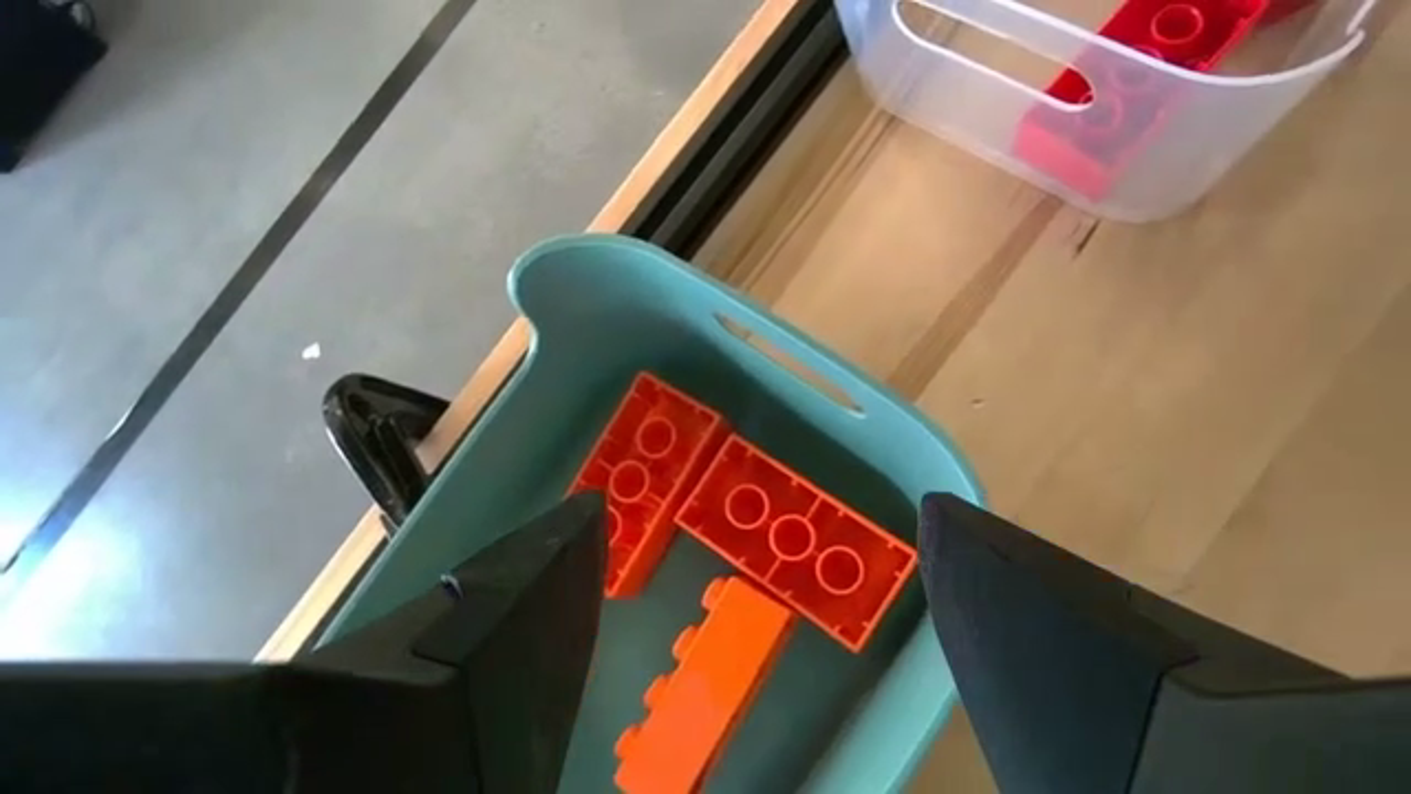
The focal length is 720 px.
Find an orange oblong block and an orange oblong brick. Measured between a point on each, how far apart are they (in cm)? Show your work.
Orange oblong block: at (697, 698), depth ≈ 19.6 cm
Orange oblong brick: at (790, 537), depth ≈ 21.2 cm
Offset across the image ≈ 4.9 cm
Depth offset = 21.2 - 19.6 = 1.6 cm
Distance = √(offset across the image² + depth offset²) = √(4.9² + 1.6²) = 5.2 cm
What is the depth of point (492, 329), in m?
1.30
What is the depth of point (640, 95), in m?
1.33
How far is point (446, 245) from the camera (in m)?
1.38
